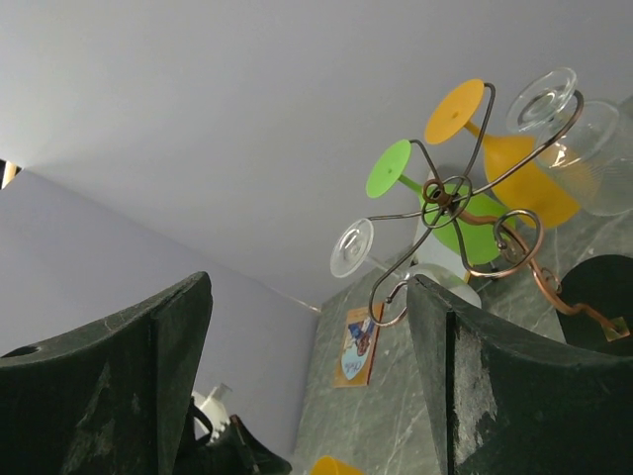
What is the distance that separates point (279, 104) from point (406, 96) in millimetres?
236

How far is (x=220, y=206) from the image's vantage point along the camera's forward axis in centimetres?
95.5

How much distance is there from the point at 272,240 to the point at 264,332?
27.3 cm

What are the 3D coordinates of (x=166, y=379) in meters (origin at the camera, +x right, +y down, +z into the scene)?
(-0.043, 0.040, 0.107)

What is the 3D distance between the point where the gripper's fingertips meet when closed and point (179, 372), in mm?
58

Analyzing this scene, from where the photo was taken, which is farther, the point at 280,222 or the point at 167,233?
the point at 167,233

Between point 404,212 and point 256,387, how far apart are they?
585 mm

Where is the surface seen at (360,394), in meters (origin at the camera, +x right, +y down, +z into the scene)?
(0.079, 0.344, 0.837)

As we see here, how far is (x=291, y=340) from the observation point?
3.742 feet

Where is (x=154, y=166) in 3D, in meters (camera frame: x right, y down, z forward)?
(-0.387, -0.156, 0.886)

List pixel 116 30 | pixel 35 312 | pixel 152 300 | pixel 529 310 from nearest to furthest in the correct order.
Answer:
pixel 152 300
pixel 529 310
pixel 116 30
pixel 35 312

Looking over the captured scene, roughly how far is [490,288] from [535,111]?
456mm

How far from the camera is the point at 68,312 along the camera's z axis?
33.19 inches

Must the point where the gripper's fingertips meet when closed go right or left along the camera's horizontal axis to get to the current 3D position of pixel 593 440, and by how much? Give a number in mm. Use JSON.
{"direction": "right", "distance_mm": 39}

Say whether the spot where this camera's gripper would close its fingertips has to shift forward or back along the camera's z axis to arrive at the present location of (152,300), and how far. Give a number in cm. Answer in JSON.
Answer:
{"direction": "back", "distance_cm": 3.6}

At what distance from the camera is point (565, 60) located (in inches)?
24.06

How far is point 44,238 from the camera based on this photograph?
888 mm

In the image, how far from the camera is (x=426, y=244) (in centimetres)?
79.2

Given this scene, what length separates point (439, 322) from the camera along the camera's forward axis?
0.105 meters

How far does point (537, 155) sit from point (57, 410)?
336 millimetres

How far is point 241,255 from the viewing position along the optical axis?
1.089 m

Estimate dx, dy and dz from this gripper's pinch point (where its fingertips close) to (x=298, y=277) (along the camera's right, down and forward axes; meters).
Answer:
(-0.072, 0.108, 0.985)

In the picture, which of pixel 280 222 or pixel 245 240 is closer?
pixel 280 222

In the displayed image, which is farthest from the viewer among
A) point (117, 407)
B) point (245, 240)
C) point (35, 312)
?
point (245, 240)

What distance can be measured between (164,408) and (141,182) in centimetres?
92.9

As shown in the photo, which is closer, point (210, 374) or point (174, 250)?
point (210, 374)

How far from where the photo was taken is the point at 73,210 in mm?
958
